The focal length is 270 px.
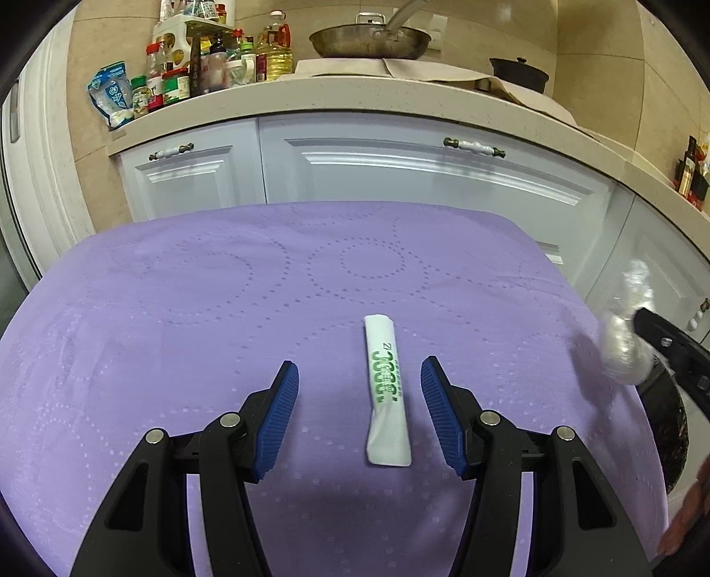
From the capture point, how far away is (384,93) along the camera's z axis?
1.182ft

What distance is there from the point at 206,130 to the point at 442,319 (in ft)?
1.735

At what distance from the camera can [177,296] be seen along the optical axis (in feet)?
0.660

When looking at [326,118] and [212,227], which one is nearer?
[212,227]

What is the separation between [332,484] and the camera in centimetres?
10.7

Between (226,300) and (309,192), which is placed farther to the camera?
(309,192)

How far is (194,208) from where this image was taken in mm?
516

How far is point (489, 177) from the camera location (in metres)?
0.455

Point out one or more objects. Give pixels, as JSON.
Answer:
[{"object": "metal pan", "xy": [368, 42]}, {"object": "doorframe", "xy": [40, 177]}]

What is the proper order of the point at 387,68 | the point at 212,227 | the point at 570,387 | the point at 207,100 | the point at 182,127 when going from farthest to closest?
the point at 387,68 > the point at 182,127 > the point at 207,100 > the point at 212,227 > the point at 570,387

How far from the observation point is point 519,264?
0.251 m

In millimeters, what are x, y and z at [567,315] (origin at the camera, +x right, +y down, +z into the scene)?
(196, 23, 195)

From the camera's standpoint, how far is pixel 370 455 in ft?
0.370

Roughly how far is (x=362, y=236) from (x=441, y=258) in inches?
3.19

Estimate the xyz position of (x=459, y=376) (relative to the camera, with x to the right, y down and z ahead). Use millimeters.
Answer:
(65, 54, 153)

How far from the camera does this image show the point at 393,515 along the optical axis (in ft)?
0.307

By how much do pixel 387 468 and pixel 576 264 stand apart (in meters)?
0.755

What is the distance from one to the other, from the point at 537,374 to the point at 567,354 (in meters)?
0.042
